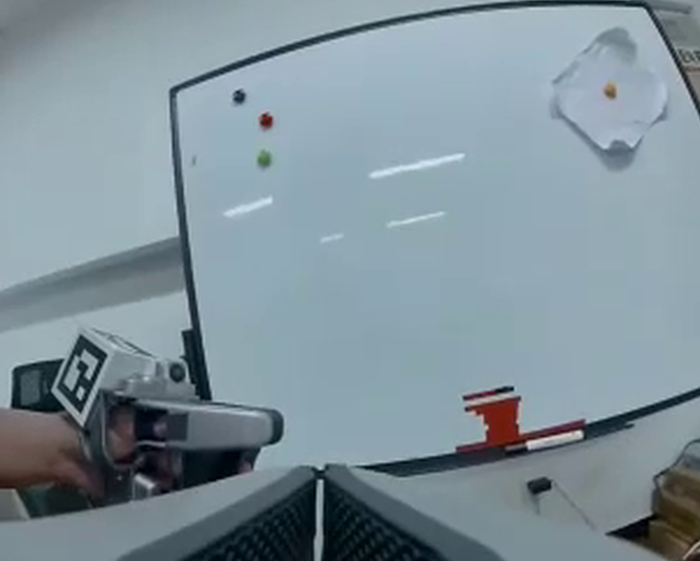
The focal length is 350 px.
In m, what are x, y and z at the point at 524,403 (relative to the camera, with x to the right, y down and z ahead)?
(0.328, 0.227, 0.603)

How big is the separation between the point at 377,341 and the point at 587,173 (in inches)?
21.04

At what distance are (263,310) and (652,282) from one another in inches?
30.78

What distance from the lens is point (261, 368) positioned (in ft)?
2.18

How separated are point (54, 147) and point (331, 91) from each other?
1359mm

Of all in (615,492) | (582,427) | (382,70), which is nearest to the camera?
(582,427)

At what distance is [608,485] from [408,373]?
1.15 metres

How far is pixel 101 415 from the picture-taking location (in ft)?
0.68

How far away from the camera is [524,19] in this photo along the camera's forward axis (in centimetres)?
66.6

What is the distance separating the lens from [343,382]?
0.64m

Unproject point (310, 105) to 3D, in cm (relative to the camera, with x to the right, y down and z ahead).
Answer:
(-8.0, -36.8, 70.1)

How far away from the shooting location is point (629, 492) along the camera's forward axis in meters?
1.05

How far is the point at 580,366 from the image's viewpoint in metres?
0.60

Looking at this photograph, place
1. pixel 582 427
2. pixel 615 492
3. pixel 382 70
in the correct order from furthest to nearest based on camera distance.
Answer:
1. pixel 615 492
2. pixel 382 70
3. pixel 582 427

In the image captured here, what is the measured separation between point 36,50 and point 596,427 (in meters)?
2.72

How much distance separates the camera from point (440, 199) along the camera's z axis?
2.149 ft

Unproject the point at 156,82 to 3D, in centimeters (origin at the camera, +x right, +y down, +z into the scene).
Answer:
(-75.7, -80.1, 119.9)

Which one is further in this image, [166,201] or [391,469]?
[166,201]

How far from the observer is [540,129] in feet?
2.11

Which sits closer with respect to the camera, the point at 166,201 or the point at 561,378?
the point at 561,378

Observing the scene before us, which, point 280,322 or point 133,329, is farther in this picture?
point 133,329

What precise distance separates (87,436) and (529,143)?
80.2 centimetres

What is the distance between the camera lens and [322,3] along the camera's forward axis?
3.890 feet
